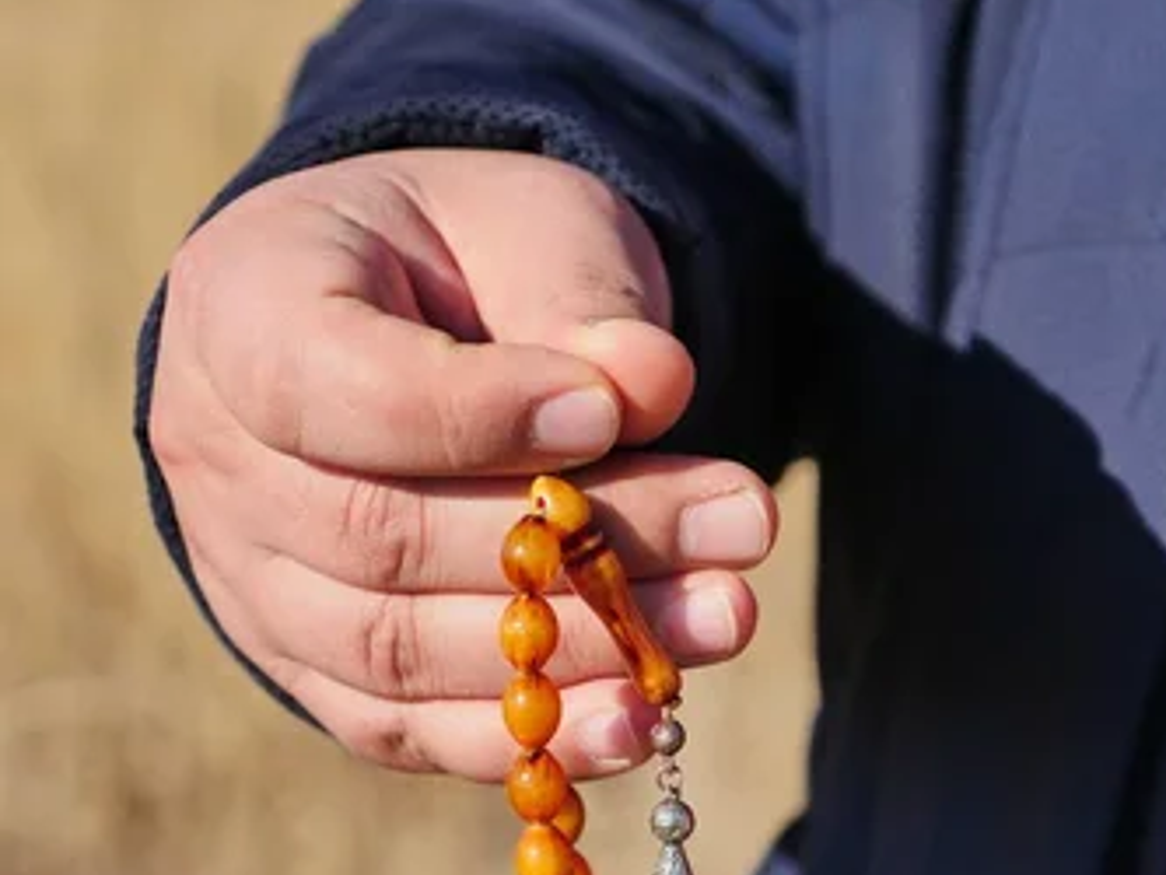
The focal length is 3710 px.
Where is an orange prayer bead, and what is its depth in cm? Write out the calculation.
Position in the image: (607, 589)
Opposite edges: (544, 477), (670, 701)
Span in pixels = √((670 − 544)² + (701 − 477)²) = 257 px
Physical span ≈ 4.0 cm
Depth = focal length × physical span ÷ span in pixels = 3710 × 4.0 ÷ 257 = 57.7 cm
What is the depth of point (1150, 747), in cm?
67.7
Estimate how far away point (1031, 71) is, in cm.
69.7
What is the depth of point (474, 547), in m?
0.585
